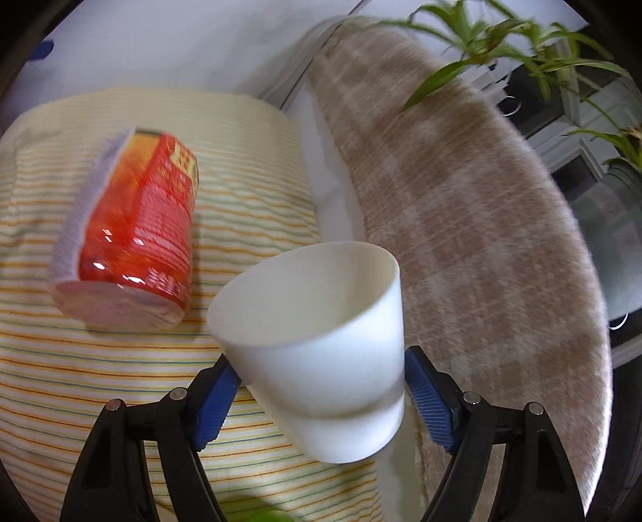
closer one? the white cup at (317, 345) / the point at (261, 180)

The white cup at (317, 345)

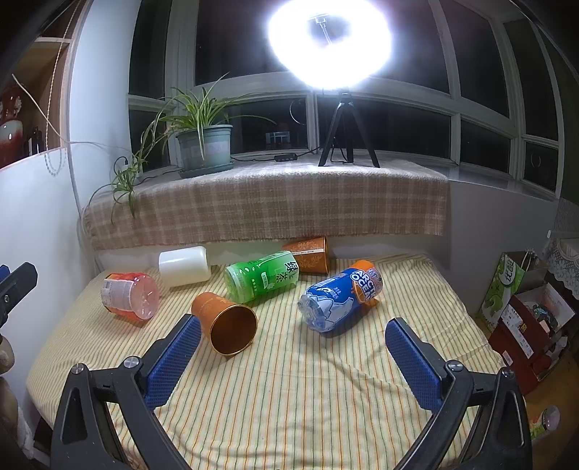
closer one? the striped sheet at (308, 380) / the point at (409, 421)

The point at (409, 421)

